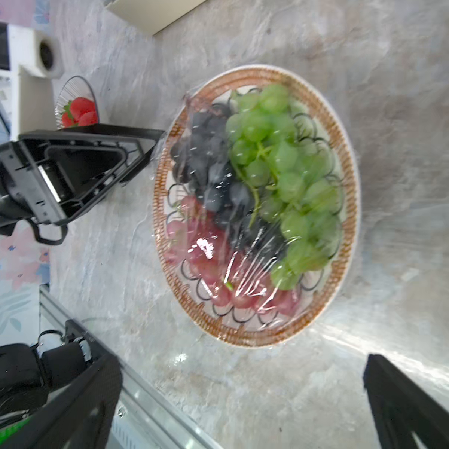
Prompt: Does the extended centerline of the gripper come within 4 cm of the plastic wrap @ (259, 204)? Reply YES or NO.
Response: YES

